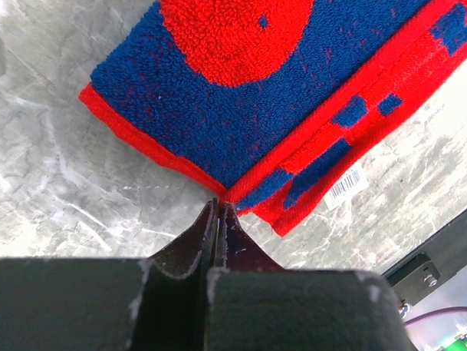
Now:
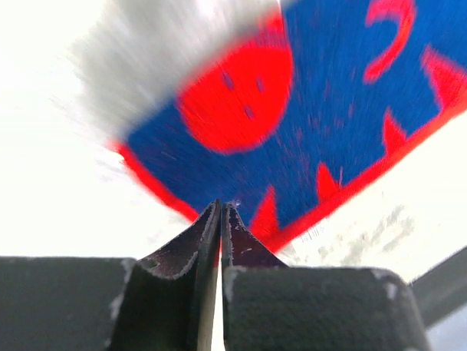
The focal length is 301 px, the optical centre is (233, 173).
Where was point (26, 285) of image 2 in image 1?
on the gripper
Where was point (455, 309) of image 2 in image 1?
out of view
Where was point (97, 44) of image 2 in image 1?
out of view
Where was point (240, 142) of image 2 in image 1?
[253, 73]
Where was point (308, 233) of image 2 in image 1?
[341, 183]
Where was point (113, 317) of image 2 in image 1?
on the gripper
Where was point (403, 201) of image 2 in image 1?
[448, 131]
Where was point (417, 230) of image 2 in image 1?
[460, 164]
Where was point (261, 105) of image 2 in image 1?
[277, 15]
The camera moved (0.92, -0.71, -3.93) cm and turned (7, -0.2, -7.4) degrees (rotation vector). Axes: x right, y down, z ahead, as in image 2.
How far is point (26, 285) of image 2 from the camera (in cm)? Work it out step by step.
In image 1: it moves with the camera, so can't triangulate
Estimated depth ≈ 3.2 cm
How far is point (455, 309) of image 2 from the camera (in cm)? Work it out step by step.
In image 1: out of view, so can't triangulate
Estimated depth ≈ 36.6 cm
